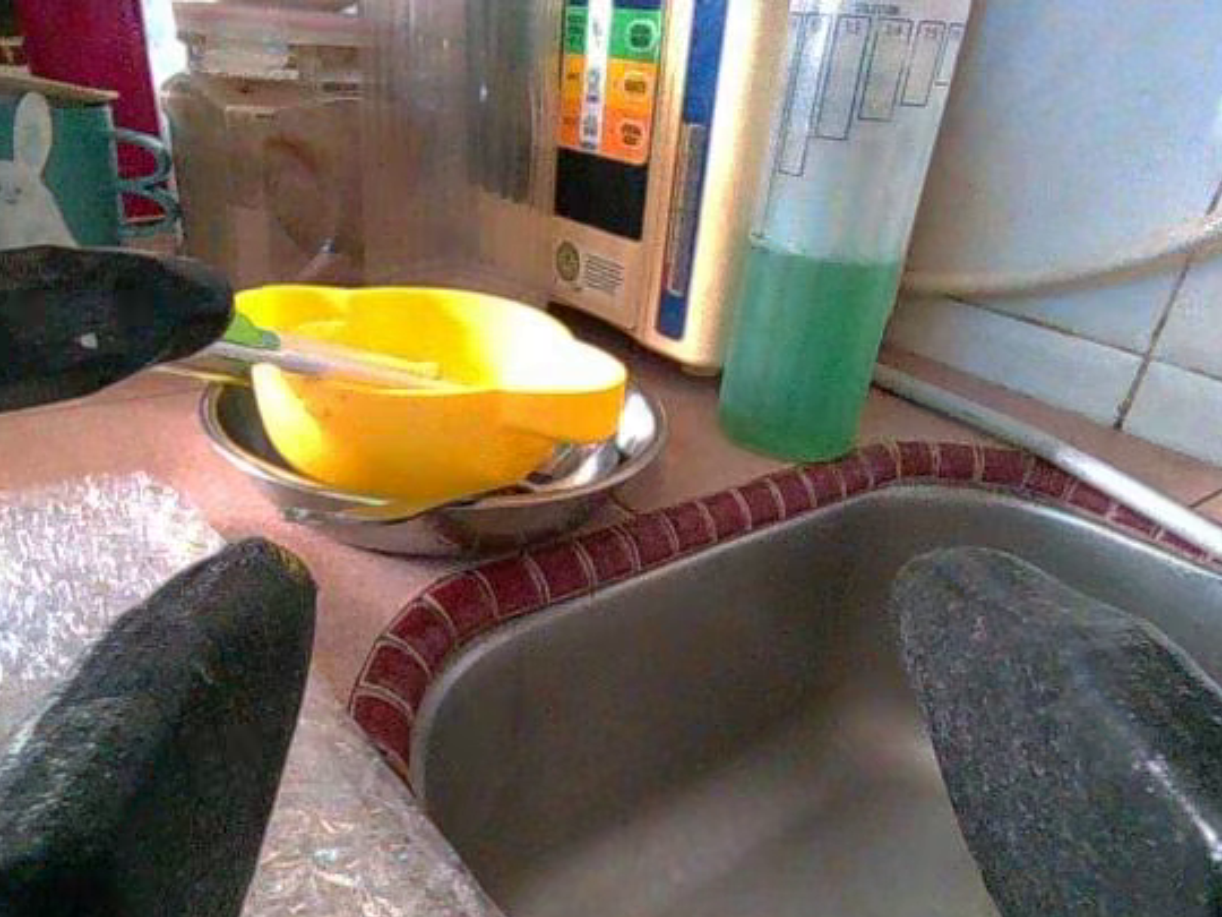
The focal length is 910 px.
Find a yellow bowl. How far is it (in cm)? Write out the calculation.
Location: (539, 390)
Edges: (257, 391), (624, 397)
Apparent size = √((624 − 257)² + (397 − 391)²) = 367 px
Actual size ≈ 11.0 cm
Distance from the camera = focal length × actual size ÷ apparent size = 910 × 11.0 ÷ 367 = 27.3 cm
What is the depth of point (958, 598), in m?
0.087
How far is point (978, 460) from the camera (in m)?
0.400
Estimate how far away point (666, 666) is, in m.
0.344
